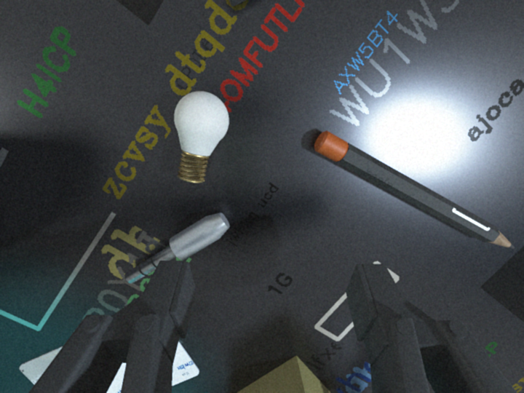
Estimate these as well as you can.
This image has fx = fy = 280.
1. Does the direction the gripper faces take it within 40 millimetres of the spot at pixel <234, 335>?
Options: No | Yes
No
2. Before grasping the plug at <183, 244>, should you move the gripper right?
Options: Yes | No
No
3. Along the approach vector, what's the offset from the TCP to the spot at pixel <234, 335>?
0.009 metres
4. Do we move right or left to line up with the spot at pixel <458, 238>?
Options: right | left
right
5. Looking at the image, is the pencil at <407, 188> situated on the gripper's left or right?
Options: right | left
right
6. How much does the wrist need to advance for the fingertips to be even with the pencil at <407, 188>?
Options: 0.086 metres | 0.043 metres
0.043 metres
